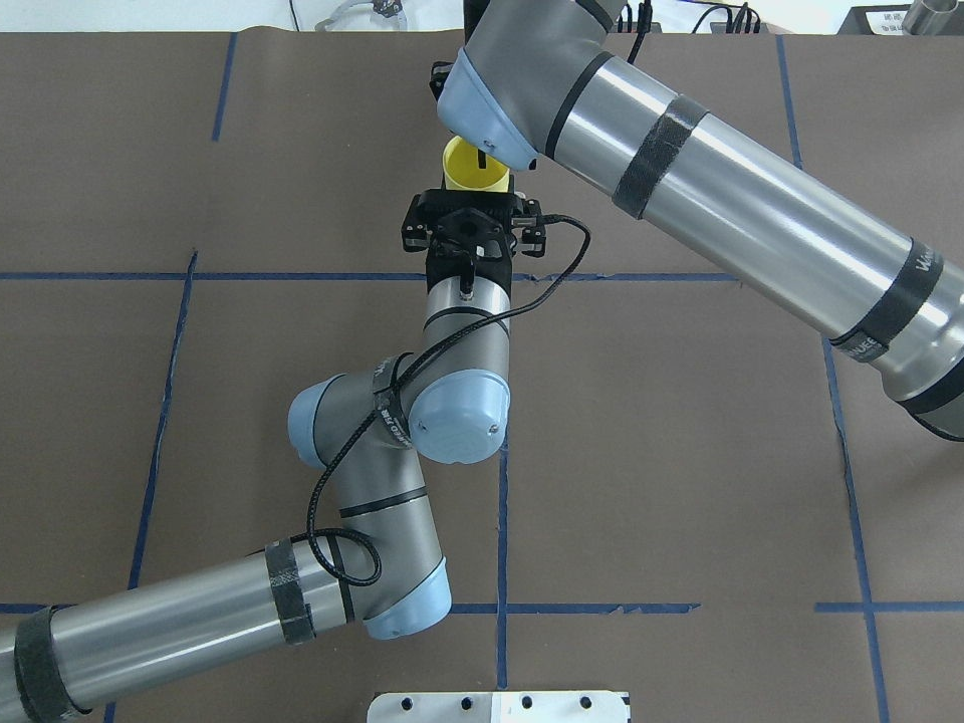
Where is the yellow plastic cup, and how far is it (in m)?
(463, 172), 0.739 m
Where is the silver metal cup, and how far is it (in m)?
(923, 17), 1.077 m
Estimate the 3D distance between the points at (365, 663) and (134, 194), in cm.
67.4
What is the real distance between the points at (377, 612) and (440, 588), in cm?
5.4
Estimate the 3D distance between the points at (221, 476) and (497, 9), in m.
0.604
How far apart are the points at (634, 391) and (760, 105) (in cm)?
47.0
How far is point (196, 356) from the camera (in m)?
0.856
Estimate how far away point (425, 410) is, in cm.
53.1
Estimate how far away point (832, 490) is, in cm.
80.3
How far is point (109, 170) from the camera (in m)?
0.948
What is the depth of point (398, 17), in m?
1.174
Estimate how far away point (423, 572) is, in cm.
57.4
